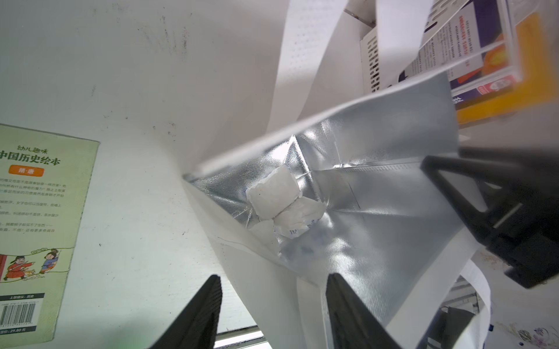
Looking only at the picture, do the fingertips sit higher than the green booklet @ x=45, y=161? No.
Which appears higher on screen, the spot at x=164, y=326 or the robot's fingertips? In the picture, the robot's fingertips appear higher than the spot at x=164, y=326.
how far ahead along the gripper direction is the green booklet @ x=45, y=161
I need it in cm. The forward distance from the fingertips along the gripper's axis to the green booklet @ x=45, y=161 is 17 centimeters.
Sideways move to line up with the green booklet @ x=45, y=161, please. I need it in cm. Laterally, the green booklet @ x=45, y=161 lies away from the gripper tips by 29 centimeters to the left.
